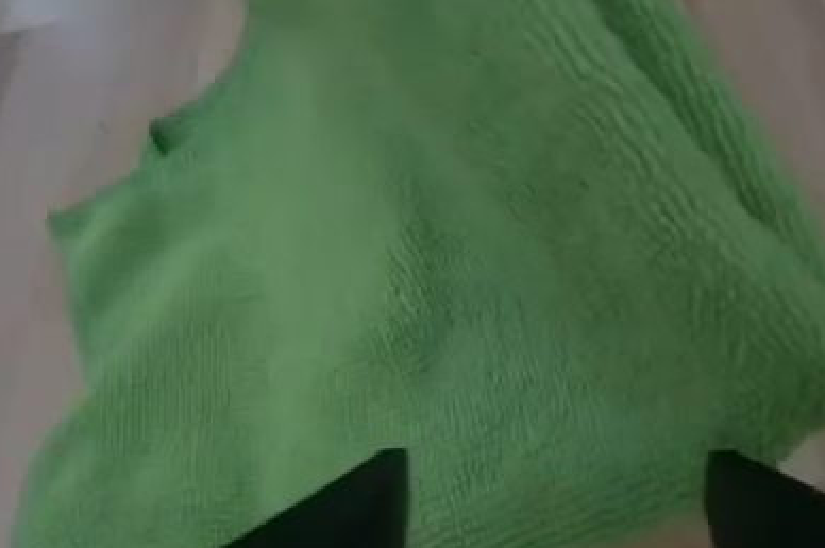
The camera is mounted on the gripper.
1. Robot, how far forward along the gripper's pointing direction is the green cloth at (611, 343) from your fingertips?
Roughly 2.6 cm ahead of the tips.
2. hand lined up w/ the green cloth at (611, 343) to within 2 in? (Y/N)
Y
